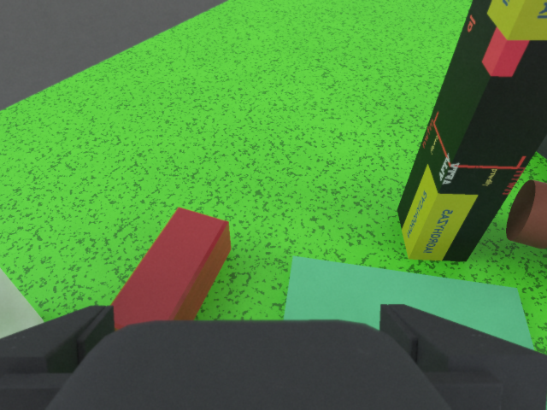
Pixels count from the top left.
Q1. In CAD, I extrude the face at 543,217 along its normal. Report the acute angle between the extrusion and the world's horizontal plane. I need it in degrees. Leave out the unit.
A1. 39

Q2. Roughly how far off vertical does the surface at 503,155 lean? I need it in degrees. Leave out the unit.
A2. 0

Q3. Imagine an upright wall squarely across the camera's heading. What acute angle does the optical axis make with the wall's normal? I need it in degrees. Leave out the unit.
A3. 47

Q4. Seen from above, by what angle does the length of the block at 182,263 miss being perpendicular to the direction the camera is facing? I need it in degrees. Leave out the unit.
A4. 70

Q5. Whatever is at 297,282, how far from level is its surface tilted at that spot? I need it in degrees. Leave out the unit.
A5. 0

